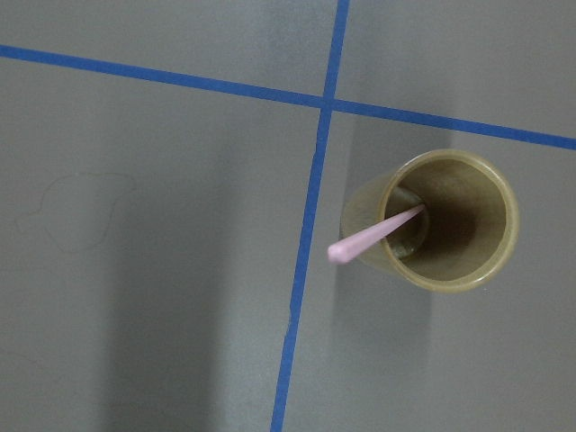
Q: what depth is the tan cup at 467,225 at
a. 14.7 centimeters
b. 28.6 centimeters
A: b
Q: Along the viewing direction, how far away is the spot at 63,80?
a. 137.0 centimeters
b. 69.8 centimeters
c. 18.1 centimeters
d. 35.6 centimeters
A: d
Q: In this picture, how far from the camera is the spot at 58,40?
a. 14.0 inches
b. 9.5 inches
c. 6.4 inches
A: a
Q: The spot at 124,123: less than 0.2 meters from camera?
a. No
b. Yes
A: a
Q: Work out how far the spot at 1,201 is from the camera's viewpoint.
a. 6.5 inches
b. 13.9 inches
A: b
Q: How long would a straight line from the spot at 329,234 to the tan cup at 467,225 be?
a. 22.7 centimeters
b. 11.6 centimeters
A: b
